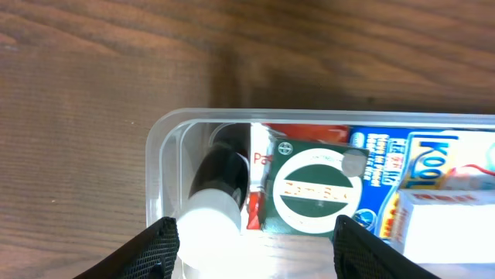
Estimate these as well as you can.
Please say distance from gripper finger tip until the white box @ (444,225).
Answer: Close to 189 millimeters.
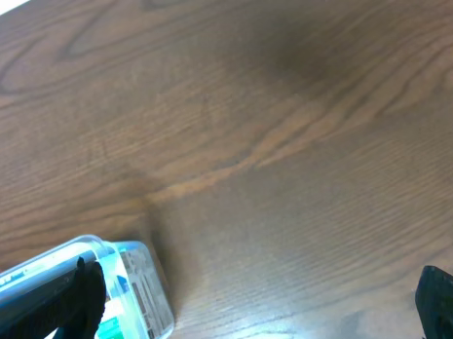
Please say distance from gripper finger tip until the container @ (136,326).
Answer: Close to 246 millimeters.
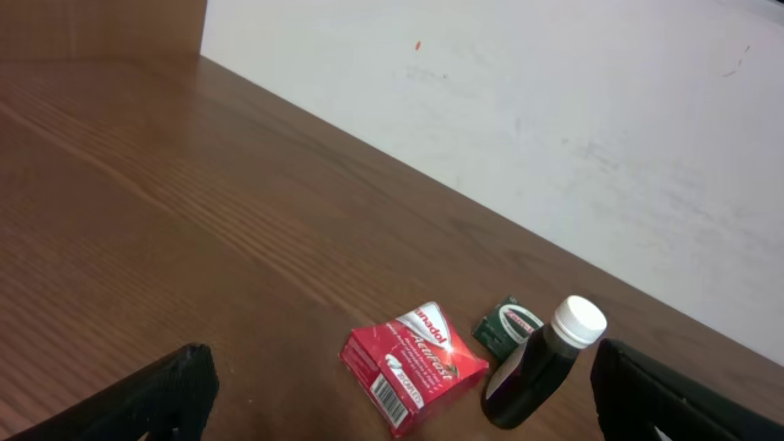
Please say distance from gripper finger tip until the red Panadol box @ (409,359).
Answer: Close to 186 millimeters.
